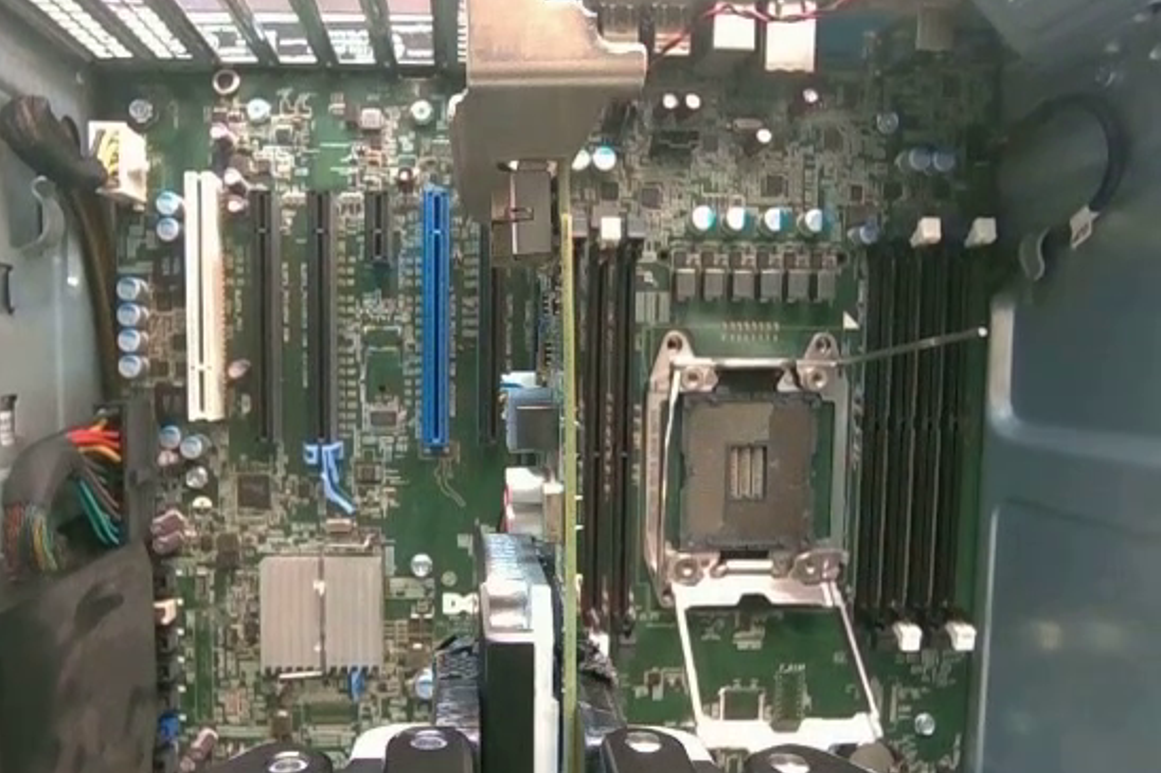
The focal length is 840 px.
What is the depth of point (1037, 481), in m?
0.29
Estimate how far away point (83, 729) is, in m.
0.23
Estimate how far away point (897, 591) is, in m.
0.31
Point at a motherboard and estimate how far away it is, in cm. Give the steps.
Pixel: (776, 227)
Edge pixels: (124, 374), (979, 407)
Span in the image = √((979 − 124)² + (407 − 374)²) = 856 px
Actual span ≈ 31.6 cm
Depth = focal length × actual span / span in the image = 840 × 31.6 / 856 = 31.0 cm
